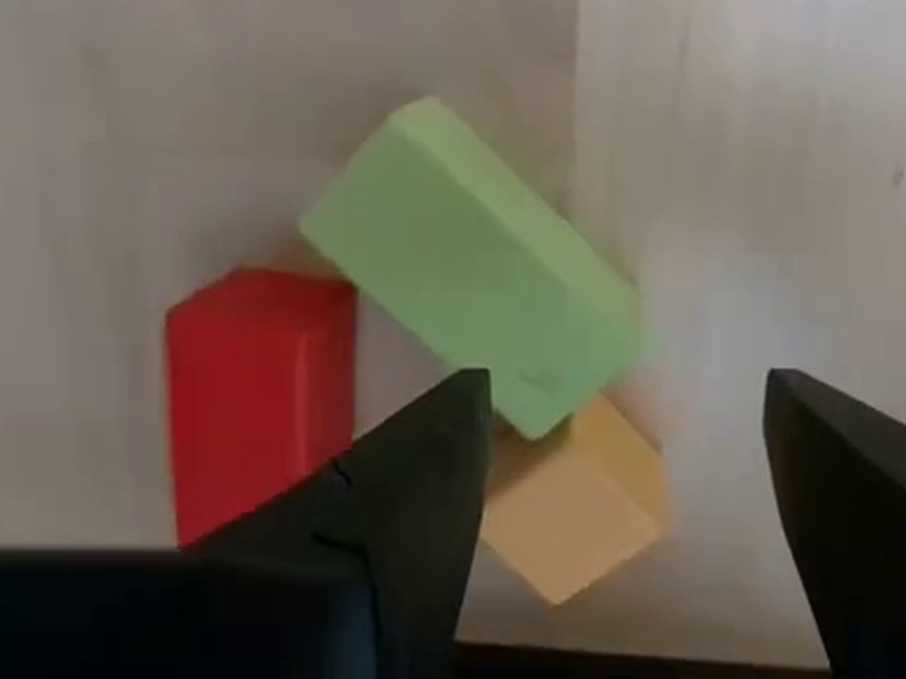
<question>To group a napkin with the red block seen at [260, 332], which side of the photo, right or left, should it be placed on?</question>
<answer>left</answer>
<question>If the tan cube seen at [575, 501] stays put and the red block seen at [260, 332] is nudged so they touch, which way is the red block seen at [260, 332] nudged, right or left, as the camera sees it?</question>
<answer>right</answer>
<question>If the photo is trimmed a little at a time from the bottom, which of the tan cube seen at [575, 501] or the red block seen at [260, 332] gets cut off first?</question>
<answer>the tan cube</answer>
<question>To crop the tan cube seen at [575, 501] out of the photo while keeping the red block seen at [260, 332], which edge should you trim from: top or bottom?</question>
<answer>bottom</answer>
